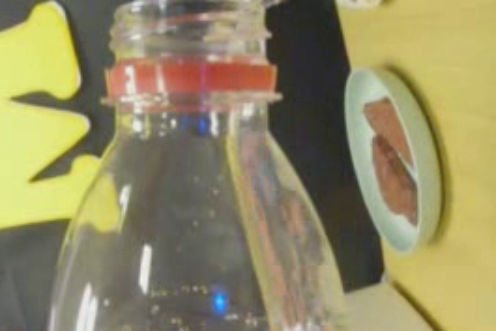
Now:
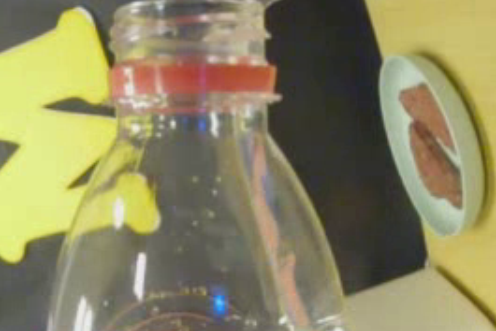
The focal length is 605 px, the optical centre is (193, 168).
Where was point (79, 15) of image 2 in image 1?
[51, 9]
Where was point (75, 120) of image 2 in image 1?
[41, 114]
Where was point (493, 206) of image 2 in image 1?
[448, 225]
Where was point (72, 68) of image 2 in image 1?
[40, 61]
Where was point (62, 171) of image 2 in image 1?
[25, 164]
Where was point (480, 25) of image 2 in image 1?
[446, 41]
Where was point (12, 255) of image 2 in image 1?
out of view
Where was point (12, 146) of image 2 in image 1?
out of view
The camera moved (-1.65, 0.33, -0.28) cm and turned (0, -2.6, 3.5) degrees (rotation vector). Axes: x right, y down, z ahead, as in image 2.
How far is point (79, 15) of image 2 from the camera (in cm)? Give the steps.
Same point in image 1: (51, 9)
Lens distortion: too large to triangulate
Estimated depth: about 81.5 cm
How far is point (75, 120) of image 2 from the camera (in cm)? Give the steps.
Same point in image 1: (41, 114)
Lens distortion: too large to triangulate
Estimated depth: about 84.6 cm
